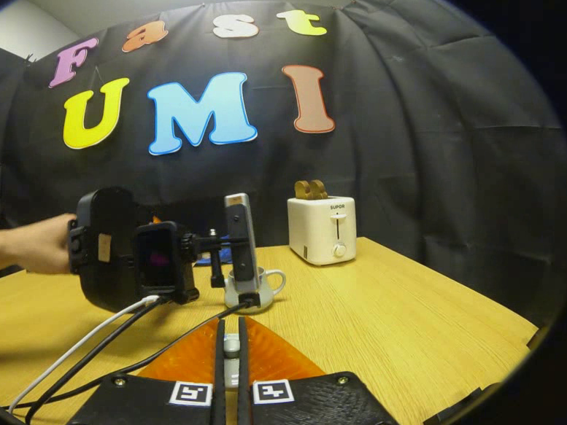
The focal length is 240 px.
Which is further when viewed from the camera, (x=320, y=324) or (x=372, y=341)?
(x=320, y=324)

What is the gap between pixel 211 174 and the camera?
2.253 feet

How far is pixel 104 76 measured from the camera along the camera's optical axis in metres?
0.554

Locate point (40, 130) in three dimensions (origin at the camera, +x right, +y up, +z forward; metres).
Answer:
(-0.918, 0.399, 0.481)

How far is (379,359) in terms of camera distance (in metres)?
0.202

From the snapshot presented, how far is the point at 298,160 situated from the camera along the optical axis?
744 mm

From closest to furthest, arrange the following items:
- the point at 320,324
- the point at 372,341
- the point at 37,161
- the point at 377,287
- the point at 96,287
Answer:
the point at 96,287 → the point at 372,341 → the point at 320,324 → the point at 377,287 → the point at 37,161

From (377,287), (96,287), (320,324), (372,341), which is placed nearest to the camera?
(96,287)

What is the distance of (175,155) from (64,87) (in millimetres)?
682

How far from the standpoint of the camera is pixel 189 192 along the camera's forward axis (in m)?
0.679

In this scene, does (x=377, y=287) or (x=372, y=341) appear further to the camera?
(x=377, y=287)

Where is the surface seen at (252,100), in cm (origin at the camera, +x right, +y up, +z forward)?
(-8.3, 42.1, 68.8)

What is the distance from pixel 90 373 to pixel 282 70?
100.2cm

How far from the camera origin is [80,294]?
34.0 centimetres

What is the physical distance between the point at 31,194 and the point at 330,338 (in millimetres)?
1070

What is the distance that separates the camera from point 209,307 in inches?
13.77

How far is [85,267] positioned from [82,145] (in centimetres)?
74.0

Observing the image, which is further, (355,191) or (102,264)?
(355,191)

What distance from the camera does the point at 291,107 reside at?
72.0 centimetres

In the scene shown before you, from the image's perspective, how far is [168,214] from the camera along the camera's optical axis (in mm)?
677

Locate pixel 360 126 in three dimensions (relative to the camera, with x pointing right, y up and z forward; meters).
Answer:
(0.293, 0.347, 0.770)

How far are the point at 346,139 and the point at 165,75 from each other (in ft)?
2.269

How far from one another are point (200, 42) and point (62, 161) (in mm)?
738
